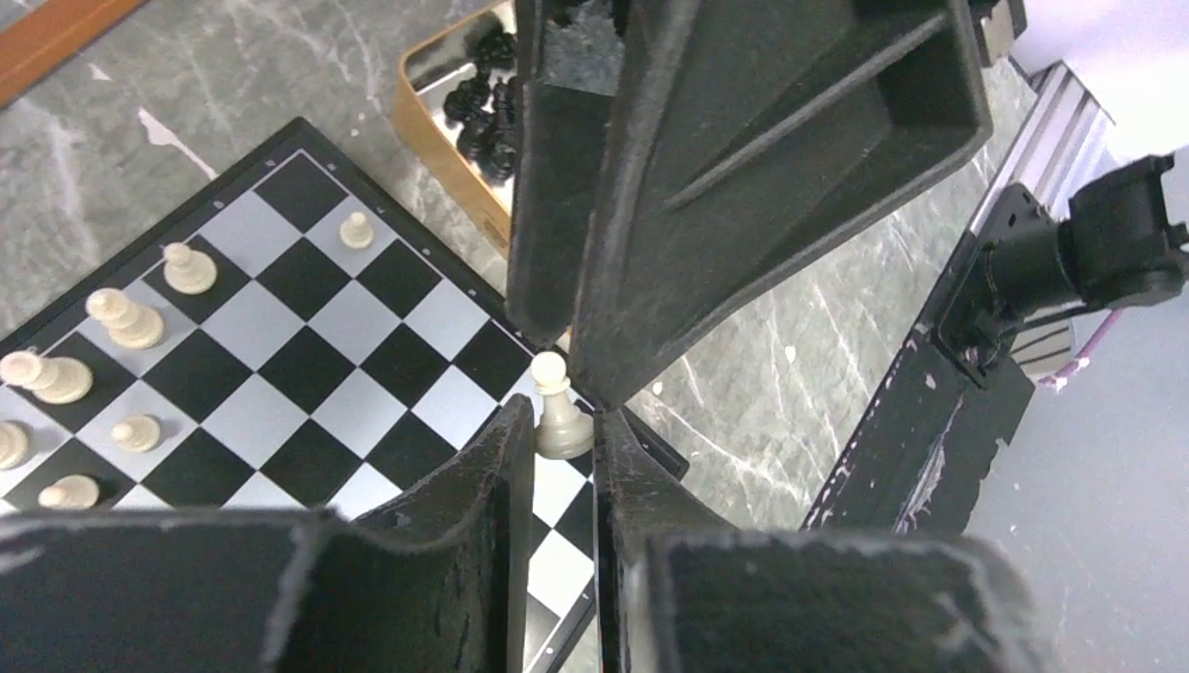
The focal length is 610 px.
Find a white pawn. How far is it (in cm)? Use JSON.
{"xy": [561, 417], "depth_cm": 13.8}
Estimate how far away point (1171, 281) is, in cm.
37.9
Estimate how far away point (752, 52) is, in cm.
9.1
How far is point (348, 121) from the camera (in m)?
0.333
